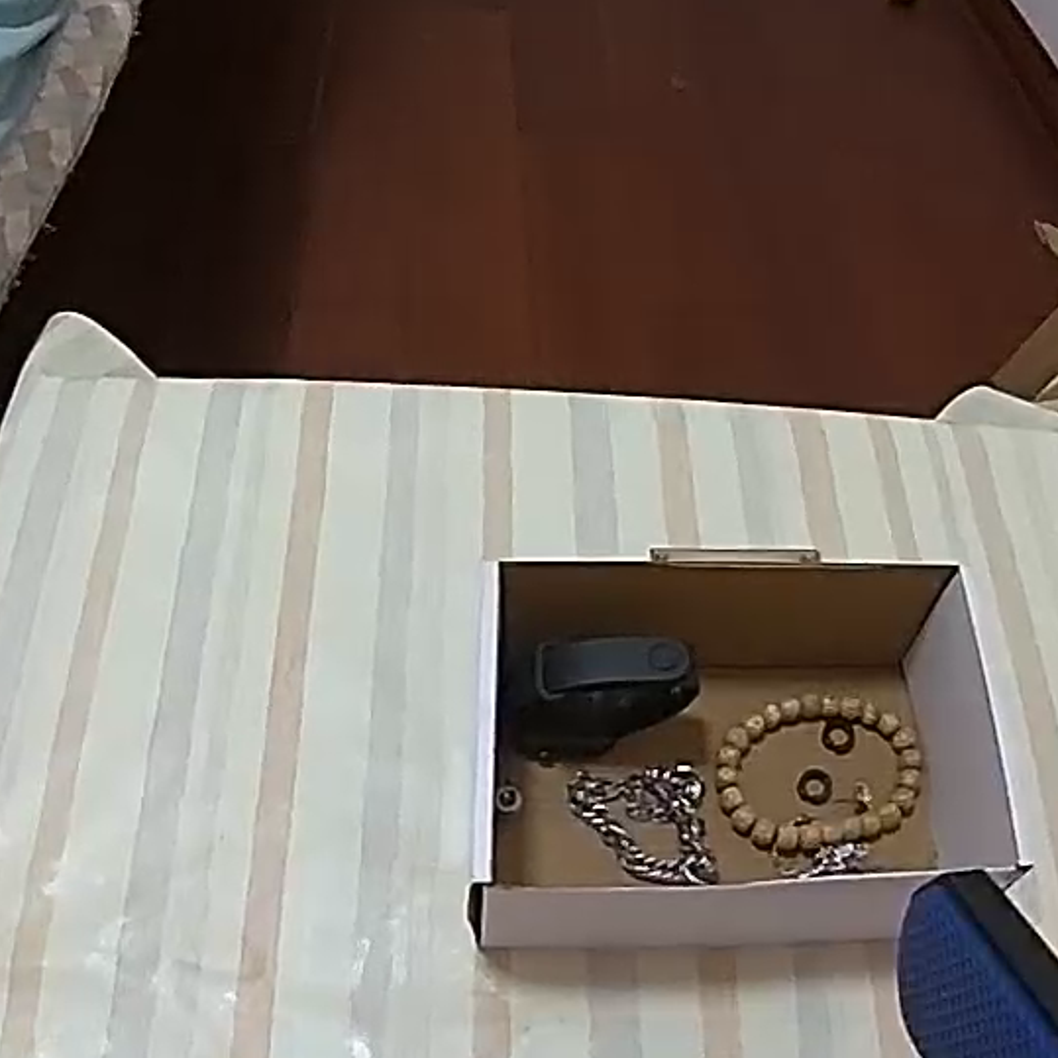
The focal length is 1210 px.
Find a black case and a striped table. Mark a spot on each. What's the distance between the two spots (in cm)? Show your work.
Black case: at (599, 693), depth ≈ 41.4 cm
Striped table: at (236, 768), depth ≈ 45.4 cm
Offset across the image ≈ 13.7 cm
Depth offset = 45.4 - 41.4 = 4.0 cm
Distance = sqrt(offset across the image^2 + depth offset^2) = sqrt(13.7^2 + 4.0^2) = 14.3 cm
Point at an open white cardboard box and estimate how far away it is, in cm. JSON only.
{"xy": [737, 925], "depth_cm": 37.8}
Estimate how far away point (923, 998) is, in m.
0.104
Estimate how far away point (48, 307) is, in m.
1.273
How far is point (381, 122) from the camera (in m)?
1.452
